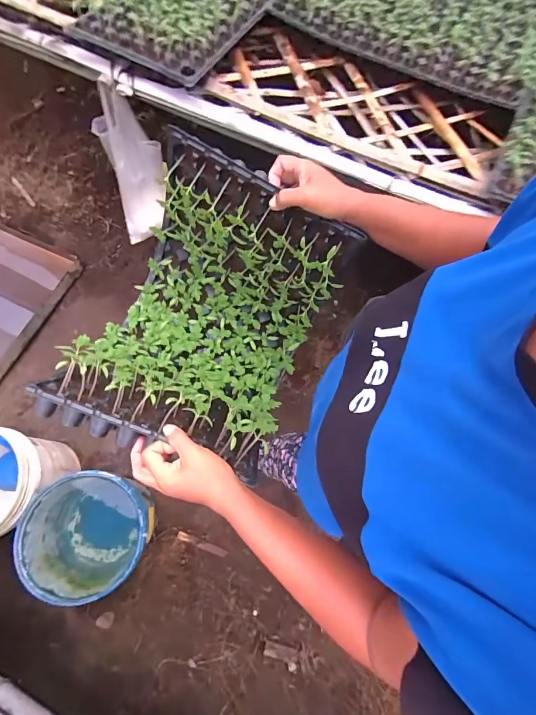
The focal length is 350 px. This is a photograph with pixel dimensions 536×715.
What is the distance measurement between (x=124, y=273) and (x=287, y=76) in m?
1.022

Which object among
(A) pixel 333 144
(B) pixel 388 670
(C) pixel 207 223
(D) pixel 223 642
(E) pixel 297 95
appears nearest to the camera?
(B) pixel 388 670

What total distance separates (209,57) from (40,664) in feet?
5.715

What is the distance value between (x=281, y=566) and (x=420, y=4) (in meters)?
1.047

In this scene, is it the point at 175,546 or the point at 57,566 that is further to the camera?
the point at 175,546

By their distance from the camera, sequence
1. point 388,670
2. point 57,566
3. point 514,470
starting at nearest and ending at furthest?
point 514,470, point 388,670, point 57,566

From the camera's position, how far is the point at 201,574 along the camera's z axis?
1193mm

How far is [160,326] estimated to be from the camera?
569 mm

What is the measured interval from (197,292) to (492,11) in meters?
0.832

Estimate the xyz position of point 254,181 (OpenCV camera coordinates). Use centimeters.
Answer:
(-1.7, -22.9, 46.2)

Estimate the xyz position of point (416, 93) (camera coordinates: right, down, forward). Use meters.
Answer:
(0.318, -0.566, 0.759)

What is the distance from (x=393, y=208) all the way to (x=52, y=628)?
1.587 meters

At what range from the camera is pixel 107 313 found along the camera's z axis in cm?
154.0

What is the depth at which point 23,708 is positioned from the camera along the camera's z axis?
416 mm

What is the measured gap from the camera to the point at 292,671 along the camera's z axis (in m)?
1.111

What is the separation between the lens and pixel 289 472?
0.719 meters

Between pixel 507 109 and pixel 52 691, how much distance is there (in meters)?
1.953

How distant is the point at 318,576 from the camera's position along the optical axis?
1.106ft

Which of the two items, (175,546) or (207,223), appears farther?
(175,546)

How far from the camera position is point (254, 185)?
1.534 feet

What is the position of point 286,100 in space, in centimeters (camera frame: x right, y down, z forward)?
(3.9, -54.9, 75.7)

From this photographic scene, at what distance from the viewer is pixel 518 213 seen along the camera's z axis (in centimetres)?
28.9

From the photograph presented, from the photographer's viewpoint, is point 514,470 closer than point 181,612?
Yes
